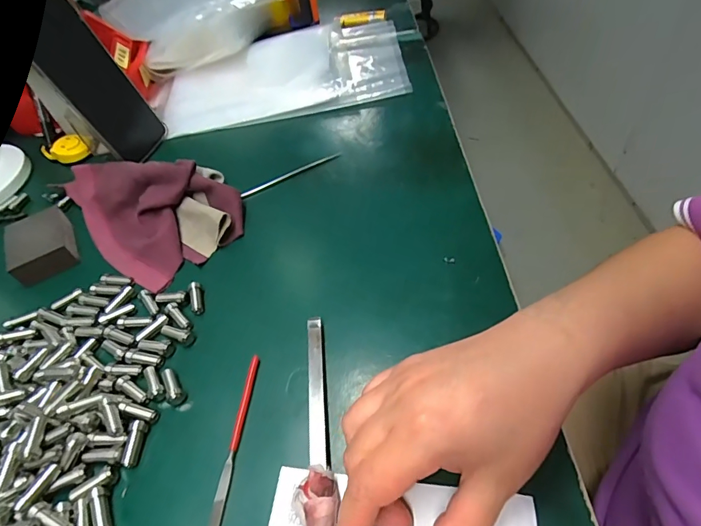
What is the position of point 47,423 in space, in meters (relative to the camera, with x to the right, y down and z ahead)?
(-0.195, 0.103, 0.273)

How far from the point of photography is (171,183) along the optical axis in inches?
15.51

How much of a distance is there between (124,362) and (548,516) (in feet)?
0.94

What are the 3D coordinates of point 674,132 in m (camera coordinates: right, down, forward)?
(0.996, -0.400, 1.303)

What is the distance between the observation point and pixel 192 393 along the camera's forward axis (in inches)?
11.74

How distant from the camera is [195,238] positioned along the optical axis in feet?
1.27

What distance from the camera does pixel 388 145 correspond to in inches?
17.33

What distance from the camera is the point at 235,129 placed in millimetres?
492

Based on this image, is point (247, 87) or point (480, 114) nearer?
point (247, 87)

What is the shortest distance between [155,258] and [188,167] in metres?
0.09

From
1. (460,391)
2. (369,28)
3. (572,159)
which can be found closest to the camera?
(460,391)

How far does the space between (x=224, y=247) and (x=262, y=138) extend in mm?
176

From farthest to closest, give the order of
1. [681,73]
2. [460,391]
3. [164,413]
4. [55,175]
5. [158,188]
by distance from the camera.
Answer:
[681,73] > [55,175] > [158,188] > [164,413] > [460,391]

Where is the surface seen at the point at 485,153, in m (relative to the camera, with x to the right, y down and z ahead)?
(0.545, -0.441, 1.705)

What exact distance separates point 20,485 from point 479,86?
1896 mm

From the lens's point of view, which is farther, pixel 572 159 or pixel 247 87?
pixel 572 159

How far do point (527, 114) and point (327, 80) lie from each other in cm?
150.0

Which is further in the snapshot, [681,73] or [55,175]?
[681,73]

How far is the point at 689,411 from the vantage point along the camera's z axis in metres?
0.21

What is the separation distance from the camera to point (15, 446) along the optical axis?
0.842ft

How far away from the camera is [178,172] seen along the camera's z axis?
39.2cm

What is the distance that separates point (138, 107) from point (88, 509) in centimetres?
41.5

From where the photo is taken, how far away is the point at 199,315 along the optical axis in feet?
1.09
